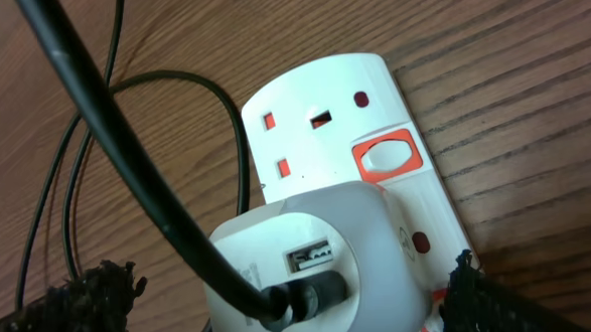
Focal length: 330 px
Along the viewing direction, how far away is the spot at [487, 207]?
=> 12.0 centimeters
How far is the spot at [64, 162] from me, looking through this camera?
=> 26.5 centimeters
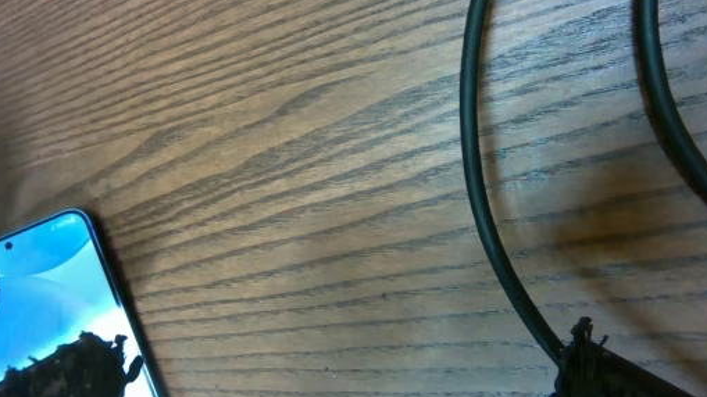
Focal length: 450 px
Along the viewing direction, how far away is the spot at [188, 127]?
=> 18.0 centimeters
How far is the spot at [168, 99] from me, looking through this camera?
=> 18.3 centimeters
